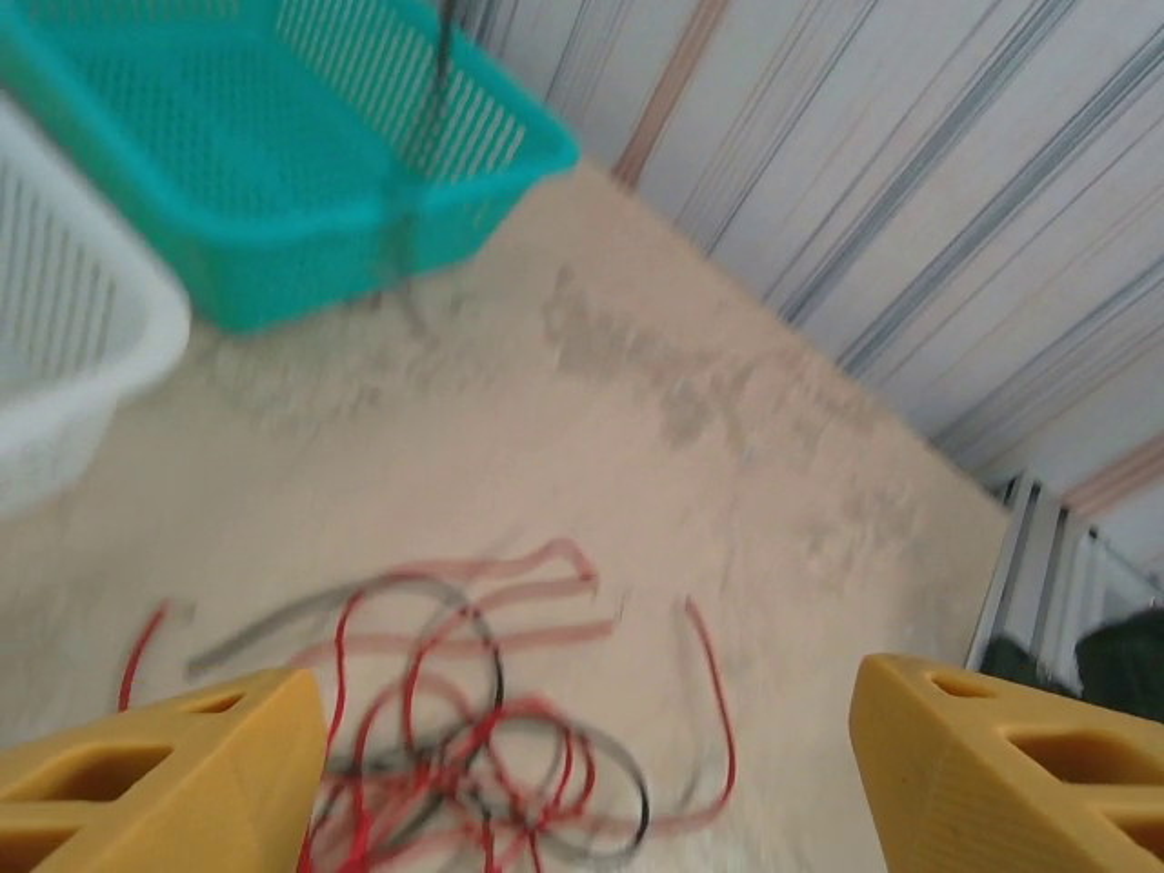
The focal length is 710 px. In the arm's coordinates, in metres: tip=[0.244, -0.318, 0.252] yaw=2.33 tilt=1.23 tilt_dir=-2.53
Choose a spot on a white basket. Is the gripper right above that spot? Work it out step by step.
White basket: pixel (73, 346)
Spot straight below the gripper: below the image
Gap right in the image ≈ -0.158 m
Gap up in the image ≈ 0.185 m
Image right, in the arm's axes = (cos(yaw), sin(yaw)) = (cos(2.33), sin(2.33)) = (-0.688, 0.725)
Image up, in the arm's axes = (-sin(yaw), cos(yaw)) = (-0.725, -0.688)
Move = gap right * image right + gap up * image up = -0.158 * (-0.688, 0.725) + 0.185 * (-0.725, -0.688) = (-0.025, -0.242) m
Target = tip + move = (0.244, -0.318) + (-0.025, -0.242) = (0.219, -0.560) m
Distance to move = sqrt((-0.025)^2 + (-0.242)^2) = 0.243 m
Lined up (within 0.02 m)? 0.243 >= 0.02, so no
